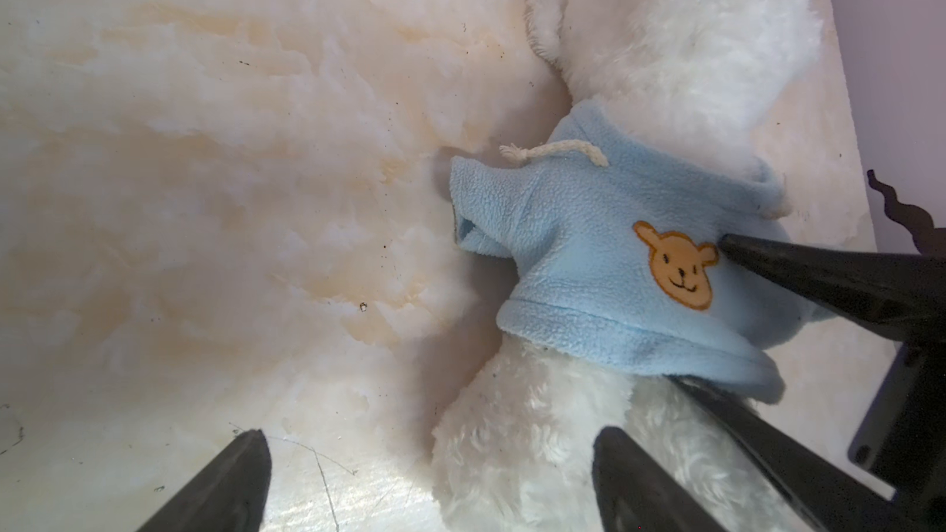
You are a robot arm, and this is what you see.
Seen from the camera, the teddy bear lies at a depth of 186 mm.
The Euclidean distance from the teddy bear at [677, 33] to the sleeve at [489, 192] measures 113 mm.
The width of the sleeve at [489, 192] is 33 mm.
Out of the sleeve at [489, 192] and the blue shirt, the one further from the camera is the sleeve.
